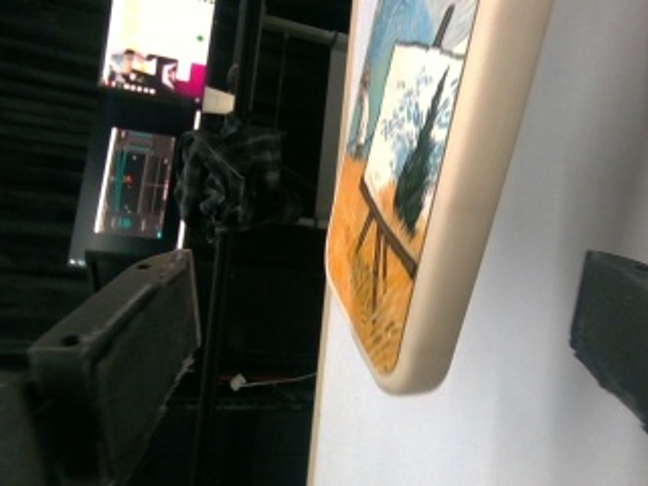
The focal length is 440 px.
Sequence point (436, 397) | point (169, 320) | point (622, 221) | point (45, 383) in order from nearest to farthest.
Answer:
point (45, 383), point (169, 320), point (622, 221), point (436, 397)

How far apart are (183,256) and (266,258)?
4.688ft

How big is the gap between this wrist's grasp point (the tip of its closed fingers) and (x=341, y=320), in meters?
0.29

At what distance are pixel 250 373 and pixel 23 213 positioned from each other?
3.694 ft

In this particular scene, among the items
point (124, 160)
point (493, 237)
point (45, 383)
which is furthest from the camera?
point (124, 160)

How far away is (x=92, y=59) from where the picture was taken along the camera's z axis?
6.200 feet

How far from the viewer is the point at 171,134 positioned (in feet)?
5.36

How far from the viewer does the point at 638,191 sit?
0.448 ft

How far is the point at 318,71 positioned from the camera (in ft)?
6.35

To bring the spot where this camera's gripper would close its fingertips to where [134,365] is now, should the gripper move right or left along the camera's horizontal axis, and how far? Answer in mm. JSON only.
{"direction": "left", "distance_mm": 46}

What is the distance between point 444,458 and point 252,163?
3.117 ft

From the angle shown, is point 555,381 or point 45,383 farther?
point 555,381

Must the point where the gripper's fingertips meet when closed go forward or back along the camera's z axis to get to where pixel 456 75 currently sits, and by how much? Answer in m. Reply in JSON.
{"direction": "back", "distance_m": 0.031}

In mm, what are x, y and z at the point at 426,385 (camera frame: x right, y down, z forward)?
(24, 33, 101)

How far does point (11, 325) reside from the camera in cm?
180.3

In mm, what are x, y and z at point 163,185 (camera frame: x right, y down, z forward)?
(-572, -206, 1600)

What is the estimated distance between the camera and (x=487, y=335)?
0.20 meters

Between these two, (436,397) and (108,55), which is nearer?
(436,397)

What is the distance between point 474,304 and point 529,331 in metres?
0.04

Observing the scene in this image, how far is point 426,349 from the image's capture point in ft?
0.32

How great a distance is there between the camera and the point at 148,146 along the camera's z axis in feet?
5.26

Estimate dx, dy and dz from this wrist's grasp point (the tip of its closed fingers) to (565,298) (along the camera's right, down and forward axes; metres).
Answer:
(0.075, 0.013, 0.047)

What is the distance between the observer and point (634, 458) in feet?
0.42

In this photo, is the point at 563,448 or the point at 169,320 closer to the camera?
the point at 169,320

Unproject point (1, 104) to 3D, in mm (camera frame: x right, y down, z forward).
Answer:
(-1294, -558, 1822)

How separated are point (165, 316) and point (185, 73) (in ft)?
5.78

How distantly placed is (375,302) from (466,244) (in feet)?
0.11
